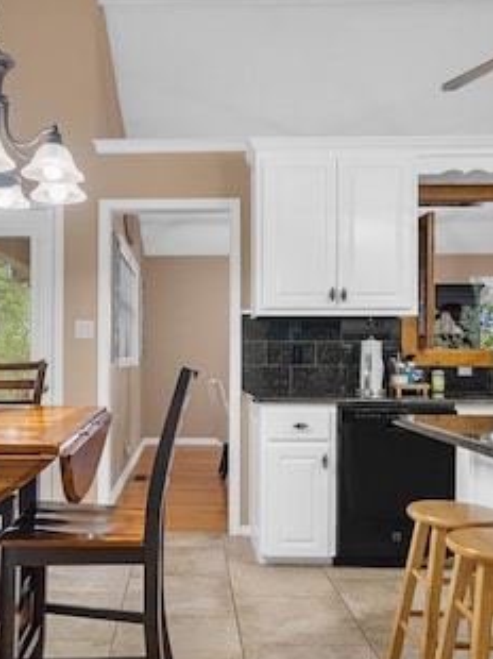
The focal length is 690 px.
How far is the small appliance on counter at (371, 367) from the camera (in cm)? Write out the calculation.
Edge pixels: (372, 338), (371, 398)
True size ≈ 34.0 cm
Apparent size = √((372 - 371)² + (398 - 338)²) = 60 px
Distance from the camera = focal length × true size / apparent size = 690 × 34.0 / 60 = 391.0 cm
